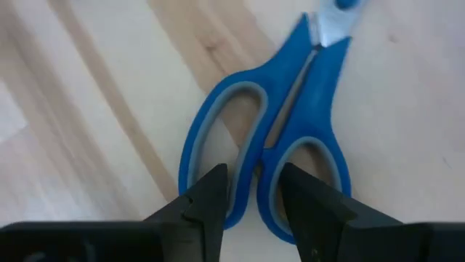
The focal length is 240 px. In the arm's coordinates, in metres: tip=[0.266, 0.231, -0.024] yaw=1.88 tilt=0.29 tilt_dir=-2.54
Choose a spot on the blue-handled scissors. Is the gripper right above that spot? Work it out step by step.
Blue-handled scissors: at (280, 138)
Going straight down, the gripper lands at: (256, 173)
Gap right in the image: about 0.010 m
Gap up in the image: about 0.017 m
Image right, in the arm's axes = (cos(yaw), sin(yaw)) = (cos(1.88), sin(1.88)) = (-0.304, 0.953)
Image up, in the arm's axes = (-sin(yaw), cos(yaw)) = (-0.953, -0.304)
Move = gap right * image right + gap up * image up = 0.010 * (-0.304, 0.953) + 0.017 * (-0.953, -0.304) = (-0.019, 0.004) m
Target = tip + move = (0.266, 0.231) + (-0.019, 0.004) = (0.247, 0.235) m
Distance to move = sqrt((-0.019)^2 + 0.004^2) = 0.019 m
Lined up (within 0.02 m)? 0.019 < 0.02, so yes
